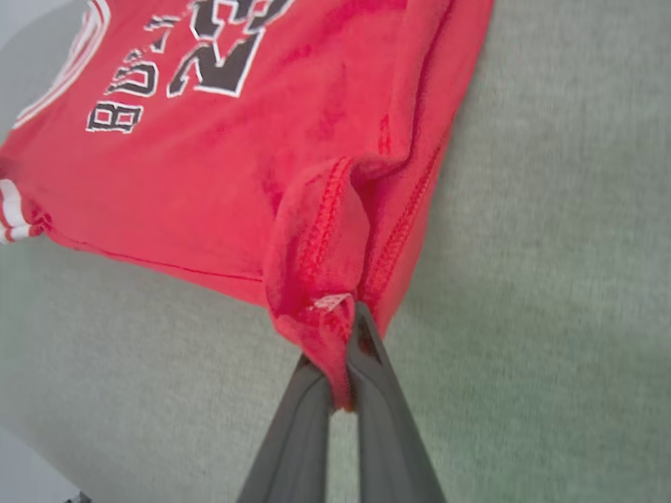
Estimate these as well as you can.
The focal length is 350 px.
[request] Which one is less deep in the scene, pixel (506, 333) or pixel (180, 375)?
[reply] Pretty sure it's pixel (506, 333).
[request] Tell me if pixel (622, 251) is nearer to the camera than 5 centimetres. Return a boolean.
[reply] False
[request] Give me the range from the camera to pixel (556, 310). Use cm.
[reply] It's about 12.8 centimetres away.
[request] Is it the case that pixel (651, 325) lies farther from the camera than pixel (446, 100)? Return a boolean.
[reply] False
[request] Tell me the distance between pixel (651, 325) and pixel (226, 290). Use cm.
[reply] Approximately 18.3 centimetres.
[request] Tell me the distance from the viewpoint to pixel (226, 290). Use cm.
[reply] 18.2 centimetres.
